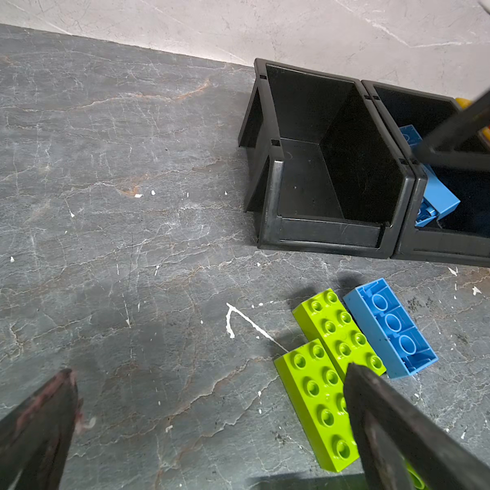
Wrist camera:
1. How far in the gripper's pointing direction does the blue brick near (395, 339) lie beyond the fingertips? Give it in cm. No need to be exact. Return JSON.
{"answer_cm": 9}
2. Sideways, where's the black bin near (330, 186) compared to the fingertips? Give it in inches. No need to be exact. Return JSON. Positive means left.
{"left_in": -5}
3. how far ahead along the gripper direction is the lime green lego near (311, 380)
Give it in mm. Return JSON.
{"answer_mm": 56}
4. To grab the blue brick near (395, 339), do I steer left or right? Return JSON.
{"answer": "right"}
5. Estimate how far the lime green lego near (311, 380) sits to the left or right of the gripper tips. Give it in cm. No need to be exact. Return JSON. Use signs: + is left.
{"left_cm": -6}
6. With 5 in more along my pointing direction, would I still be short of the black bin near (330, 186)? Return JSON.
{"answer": true}
